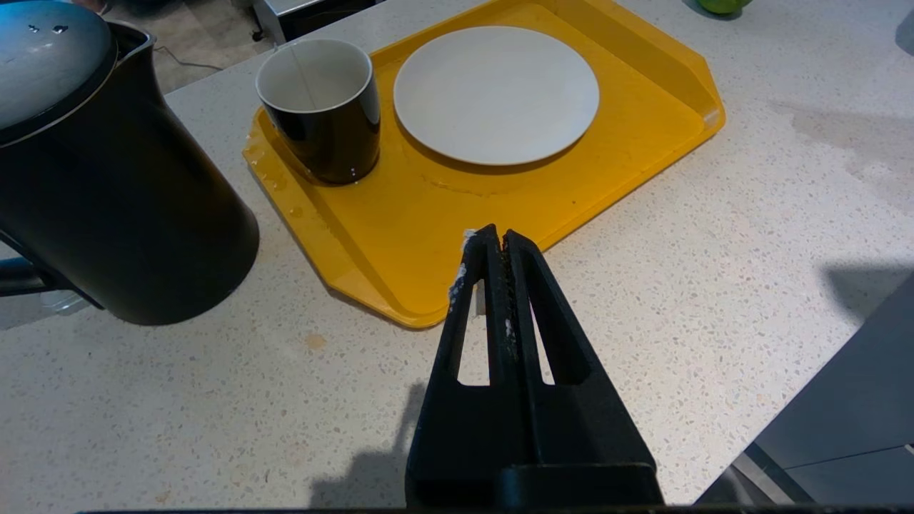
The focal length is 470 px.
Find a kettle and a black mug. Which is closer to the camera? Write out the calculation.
Kettle: at (128, 223), depth ≈ 28.2 cm
Black mug: at (315, 86), depth ≈ 40.5 cm
Comparison: 28.2 < 40.5
Closer: kettle
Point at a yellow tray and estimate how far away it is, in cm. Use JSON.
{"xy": [379, 227], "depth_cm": 40.0}
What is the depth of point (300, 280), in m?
0.38
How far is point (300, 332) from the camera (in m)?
0.35
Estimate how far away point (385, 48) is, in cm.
49.9
